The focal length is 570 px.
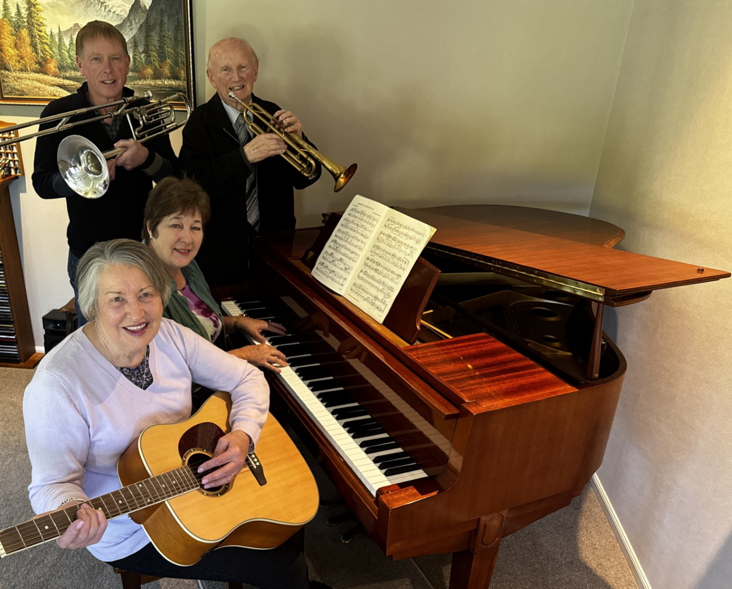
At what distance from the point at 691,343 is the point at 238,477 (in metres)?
1.79

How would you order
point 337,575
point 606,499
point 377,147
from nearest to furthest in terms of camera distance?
point 337,575 < point 606,499 < point 377,147

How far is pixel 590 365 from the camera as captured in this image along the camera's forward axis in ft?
5.65

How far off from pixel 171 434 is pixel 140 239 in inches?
52.3

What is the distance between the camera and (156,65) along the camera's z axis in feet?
9.85

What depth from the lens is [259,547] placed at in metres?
1.67

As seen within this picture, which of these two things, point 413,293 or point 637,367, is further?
point 637,367

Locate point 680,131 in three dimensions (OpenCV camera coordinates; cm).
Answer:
(136, -71, 245)

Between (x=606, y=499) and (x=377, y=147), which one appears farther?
(x=377, y=147)

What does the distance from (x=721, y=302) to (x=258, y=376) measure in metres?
1.68

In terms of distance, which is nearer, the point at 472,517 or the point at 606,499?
the point at 472,517

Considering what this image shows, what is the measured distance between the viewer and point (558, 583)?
2.29 meters

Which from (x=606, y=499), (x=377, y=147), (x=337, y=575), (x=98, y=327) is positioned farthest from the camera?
(x=377, y=147)

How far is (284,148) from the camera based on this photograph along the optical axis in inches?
96.3

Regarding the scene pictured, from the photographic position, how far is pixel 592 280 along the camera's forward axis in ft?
5.30

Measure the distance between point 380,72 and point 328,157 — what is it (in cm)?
55

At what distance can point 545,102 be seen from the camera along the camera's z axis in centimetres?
333

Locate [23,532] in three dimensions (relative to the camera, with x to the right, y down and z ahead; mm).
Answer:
(-726, 504, 1196)

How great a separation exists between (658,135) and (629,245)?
53 centimetres

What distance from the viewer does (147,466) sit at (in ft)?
4.91

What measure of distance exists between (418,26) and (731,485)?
259cm

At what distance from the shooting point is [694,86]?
93.0 inches

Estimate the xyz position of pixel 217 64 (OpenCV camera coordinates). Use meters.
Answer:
(-0.67, -1.04, 2.54)
